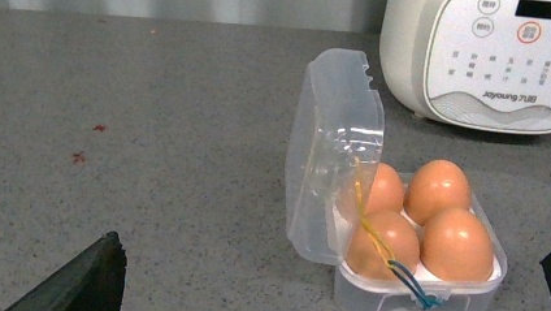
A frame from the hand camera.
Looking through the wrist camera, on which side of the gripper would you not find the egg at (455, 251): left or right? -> left
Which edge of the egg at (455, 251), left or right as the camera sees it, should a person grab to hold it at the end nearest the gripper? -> left
